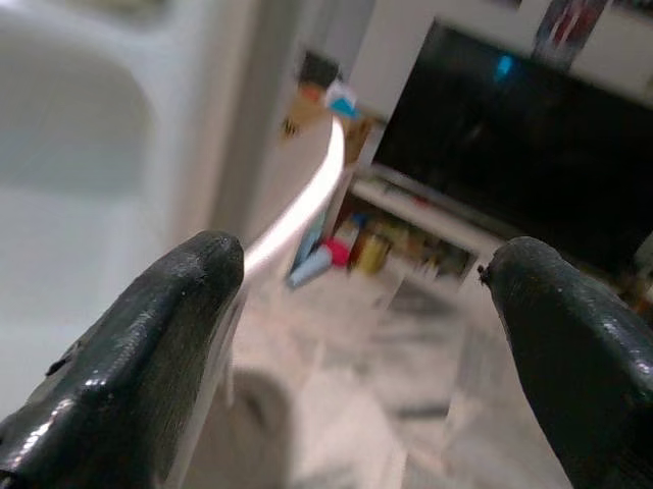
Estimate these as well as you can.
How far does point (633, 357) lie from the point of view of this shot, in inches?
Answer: It's roughly 2.3 in from the lens.
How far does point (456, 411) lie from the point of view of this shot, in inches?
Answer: It's roughly 46.6 in from the lens.
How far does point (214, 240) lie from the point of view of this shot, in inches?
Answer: It's roughly 3.6 in from the lens.
